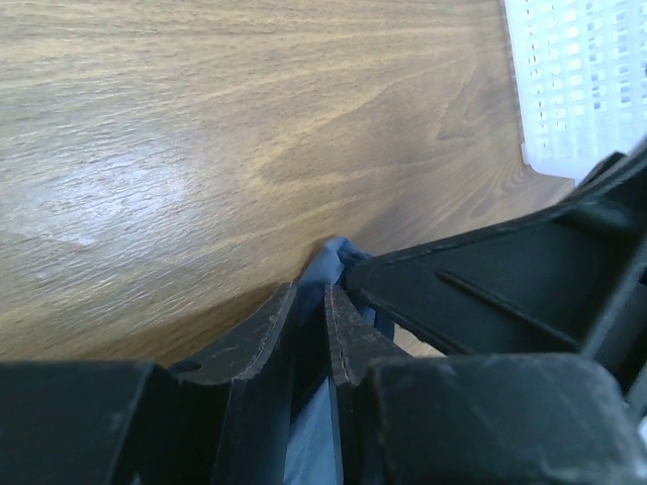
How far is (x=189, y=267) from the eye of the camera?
0.124 m

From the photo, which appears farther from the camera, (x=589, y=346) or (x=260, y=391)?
(x=589, y=346)

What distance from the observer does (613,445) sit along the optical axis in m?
0.029

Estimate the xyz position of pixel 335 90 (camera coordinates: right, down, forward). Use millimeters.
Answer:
(4, -68, 170)

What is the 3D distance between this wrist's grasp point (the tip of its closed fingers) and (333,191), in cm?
4.6

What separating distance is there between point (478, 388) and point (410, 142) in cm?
19.6

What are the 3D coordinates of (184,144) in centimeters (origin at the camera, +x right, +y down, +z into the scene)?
(-4.4, -3.2, 12.2)

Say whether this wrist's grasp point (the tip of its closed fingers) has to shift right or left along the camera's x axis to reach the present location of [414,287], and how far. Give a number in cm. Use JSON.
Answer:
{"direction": "right", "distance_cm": 3.8}

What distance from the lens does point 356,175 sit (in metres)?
0.181

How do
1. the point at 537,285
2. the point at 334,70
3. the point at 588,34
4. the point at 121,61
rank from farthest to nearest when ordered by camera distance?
the point at 588,34 > the point at 334,70 > the point at 537,285 > the point at 121,61

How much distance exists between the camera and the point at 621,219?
0.117 m

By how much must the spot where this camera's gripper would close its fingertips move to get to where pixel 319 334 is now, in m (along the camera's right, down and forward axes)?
(0.003, 0.017, 0.001)

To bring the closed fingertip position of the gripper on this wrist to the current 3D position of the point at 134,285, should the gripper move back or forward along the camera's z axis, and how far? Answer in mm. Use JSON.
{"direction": "back", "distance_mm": 38}

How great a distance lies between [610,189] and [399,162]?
0.103m

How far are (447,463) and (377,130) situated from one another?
17.9 cm

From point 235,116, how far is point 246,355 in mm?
87

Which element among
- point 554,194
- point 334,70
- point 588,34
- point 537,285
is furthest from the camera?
point 554,194

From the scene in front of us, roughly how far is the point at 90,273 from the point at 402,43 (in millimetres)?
185

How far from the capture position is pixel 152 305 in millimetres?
115

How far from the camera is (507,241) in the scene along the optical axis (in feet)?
0.438

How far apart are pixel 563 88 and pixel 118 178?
307 mm

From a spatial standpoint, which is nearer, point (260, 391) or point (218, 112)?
point (260, 391)

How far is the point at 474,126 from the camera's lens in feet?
0.879

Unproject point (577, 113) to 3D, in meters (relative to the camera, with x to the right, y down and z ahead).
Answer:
(0.183, -0.098, 0.285)

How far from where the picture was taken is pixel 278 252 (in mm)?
149

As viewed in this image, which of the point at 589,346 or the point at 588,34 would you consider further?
the point at 588,34

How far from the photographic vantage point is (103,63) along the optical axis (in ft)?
0.346
